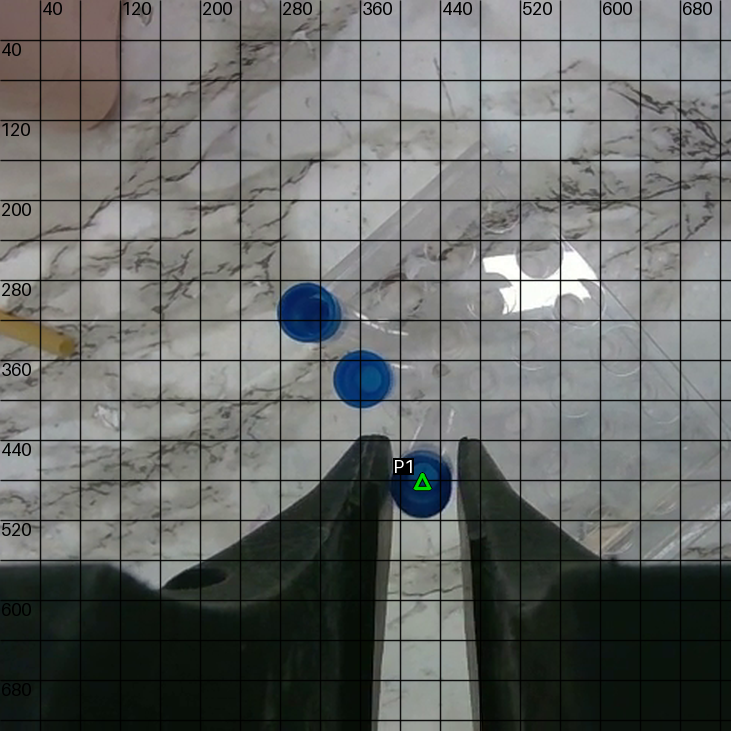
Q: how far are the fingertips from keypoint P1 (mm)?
16mm.

